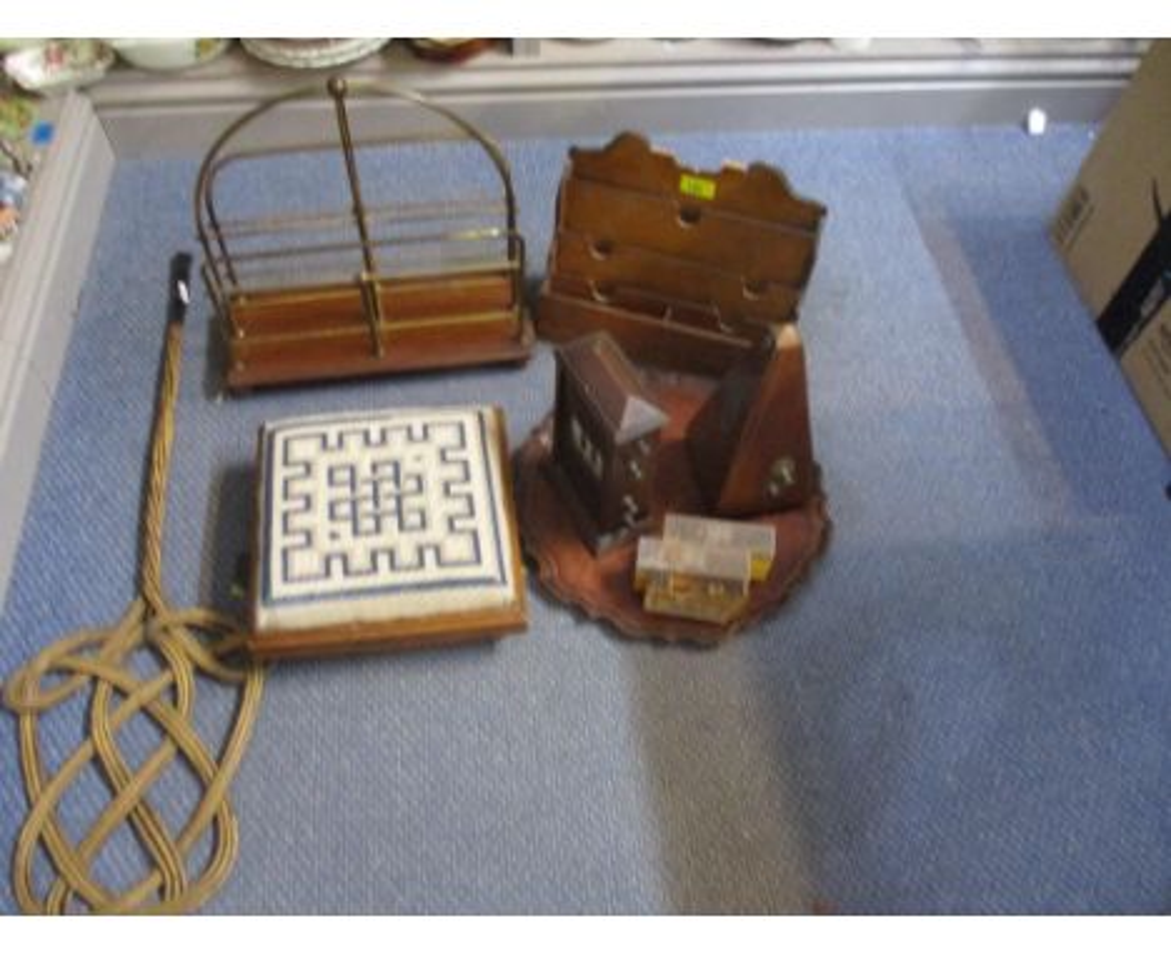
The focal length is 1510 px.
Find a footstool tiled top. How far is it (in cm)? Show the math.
Pixel: (384, 519)
Endpoints: (258, 544), (509, 494)
Span in pixels = √((509 − 258)² + (544 − 494)²) = 256 px
Real span ≈ 27.0 cm
Depth = focal length × real span / span in pixels = 1510 × 27.0 / 256 = 159.3 cm
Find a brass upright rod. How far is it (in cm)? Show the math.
Pixel: (359, 218)
Endpoints: (336, 78), (381, 354)
Span in pixels = √((381 − 336)² + (354 − 78)²) = 280 px
Real span ≈ 32.5 cm
Depth = focal length × real span / span in pixels = 1510 × 32.5 / 280 = 175.3 cm
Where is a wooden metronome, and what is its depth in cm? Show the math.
Pixel: (756, 431)
Endpoints: (736, 516), (781, 326)
Span in pixels = √((781 − 736)² + (516 − 326)²) = 195 px
Real span ≈ 20.9 cm
Depth = focal length × real span / span in pixels = 1510 × 20.9 / 195 = 161.8 cm
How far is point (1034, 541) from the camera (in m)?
1.78
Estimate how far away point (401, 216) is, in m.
1.99
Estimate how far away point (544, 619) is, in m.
1.69
